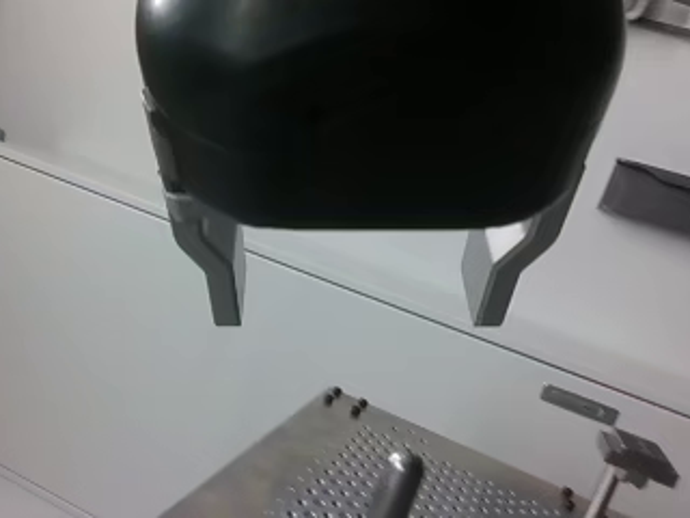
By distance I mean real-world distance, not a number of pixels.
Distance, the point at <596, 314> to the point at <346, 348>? 49 centimetres.
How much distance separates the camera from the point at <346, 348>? 117 centimetres.
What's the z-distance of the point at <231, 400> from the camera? 125 centimetres.
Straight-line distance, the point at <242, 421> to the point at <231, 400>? 5 centimetres.
